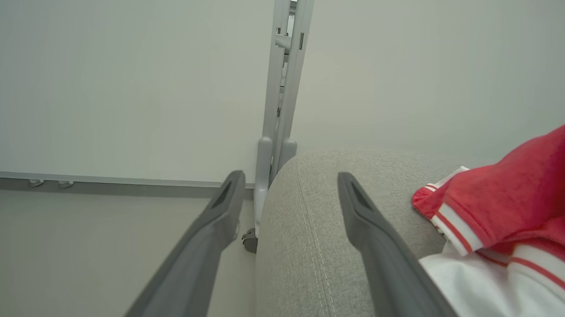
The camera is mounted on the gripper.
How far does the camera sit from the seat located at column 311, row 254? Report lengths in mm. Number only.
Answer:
218
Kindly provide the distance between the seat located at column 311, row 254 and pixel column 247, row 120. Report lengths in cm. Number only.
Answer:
45
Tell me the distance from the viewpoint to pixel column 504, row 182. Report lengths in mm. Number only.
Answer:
150
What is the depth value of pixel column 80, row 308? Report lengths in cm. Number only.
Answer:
42
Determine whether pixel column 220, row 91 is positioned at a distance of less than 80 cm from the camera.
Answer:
Yep.
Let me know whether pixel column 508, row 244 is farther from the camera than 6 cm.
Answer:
Yep.
